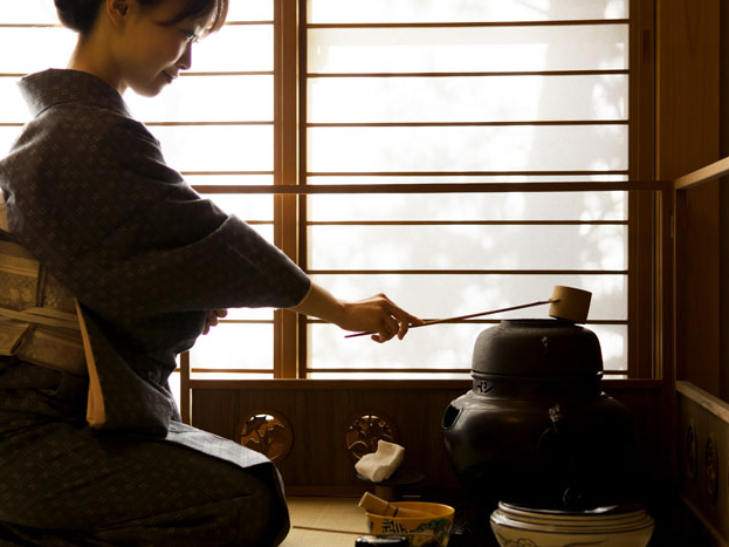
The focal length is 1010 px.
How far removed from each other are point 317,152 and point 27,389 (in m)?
1.38

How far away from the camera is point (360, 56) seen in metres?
3.27

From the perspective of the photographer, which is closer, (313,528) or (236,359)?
(313,528)

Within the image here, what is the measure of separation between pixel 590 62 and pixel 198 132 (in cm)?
128

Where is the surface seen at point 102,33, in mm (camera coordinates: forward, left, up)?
(2288, 592, 542)

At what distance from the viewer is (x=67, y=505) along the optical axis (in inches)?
84.2

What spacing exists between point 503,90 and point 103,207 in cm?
155

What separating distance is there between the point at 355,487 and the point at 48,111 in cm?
145

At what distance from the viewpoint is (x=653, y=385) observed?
3.00 m

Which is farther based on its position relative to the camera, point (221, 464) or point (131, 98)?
point (131, 98)

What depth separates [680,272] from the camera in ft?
9.67

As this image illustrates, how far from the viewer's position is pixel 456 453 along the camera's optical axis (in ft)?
8.62

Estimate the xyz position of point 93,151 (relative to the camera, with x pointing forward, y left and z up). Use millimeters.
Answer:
(2135, 573, 257)

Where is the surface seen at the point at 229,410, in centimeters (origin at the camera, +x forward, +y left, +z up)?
(310, 41, -42)

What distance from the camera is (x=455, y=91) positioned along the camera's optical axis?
3242 millimetres

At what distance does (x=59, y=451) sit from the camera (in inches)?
84.7

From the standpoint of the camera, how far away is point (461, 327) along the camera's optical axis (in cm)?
323

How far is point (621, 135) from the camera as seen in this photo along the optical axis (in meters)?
3.20

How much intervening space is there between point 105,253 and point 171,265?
14 cm

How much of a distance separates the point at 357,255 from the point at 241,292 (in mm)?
1104

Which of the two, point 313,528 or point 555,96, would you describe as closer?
point 313,528
